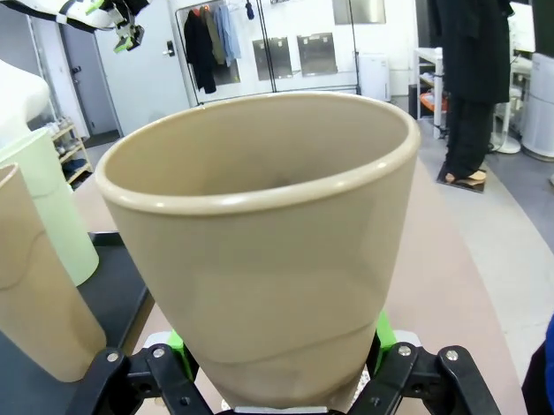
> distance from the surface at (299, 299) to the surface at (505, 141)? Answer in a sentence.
The estimated distance from the surface at (505, 141) to the surface at (299, 299) is 294 centimetres.
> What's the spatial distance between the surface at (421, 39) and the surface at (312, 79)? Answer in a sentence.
From the surface at (421, 39) to the surface at (312, 79) it is 143 centimetres.
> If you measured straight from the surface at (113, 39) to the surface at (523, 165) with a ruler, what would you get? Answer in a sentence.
The distance from the surface at (113, 39) to the surface at (523, 165) is 470 centimetres.
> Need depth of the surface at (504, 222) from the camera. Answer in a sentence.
The surface at (504, 222) lies at roughly 148 centimetres from the camera.
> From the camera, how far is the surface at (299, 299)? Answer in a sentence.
Measured from the camera, the surface at (299, 299) is 6 centimetres away.
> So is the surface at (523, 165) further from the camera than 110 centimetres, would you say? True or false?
true
